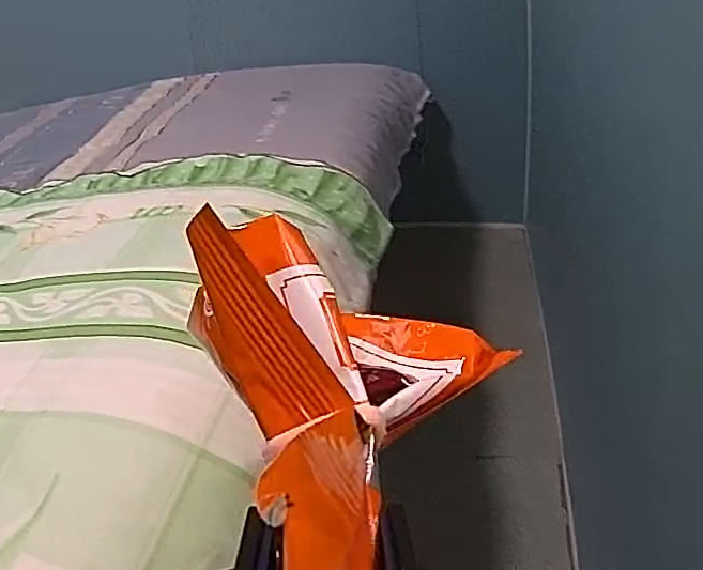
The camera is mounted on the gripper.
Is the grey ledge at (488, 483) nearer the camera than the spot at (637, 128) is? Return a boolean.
false
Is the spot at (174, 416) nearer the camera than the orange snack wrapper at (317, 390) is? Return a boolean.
false
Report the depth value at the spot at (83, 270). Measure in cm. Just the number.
63.6
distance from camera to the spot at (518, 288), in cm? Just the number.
152.8
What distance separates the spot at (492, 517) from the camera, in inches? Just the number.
37.8
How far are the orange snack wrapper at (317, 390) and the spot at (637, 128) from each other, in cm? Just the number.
65.6
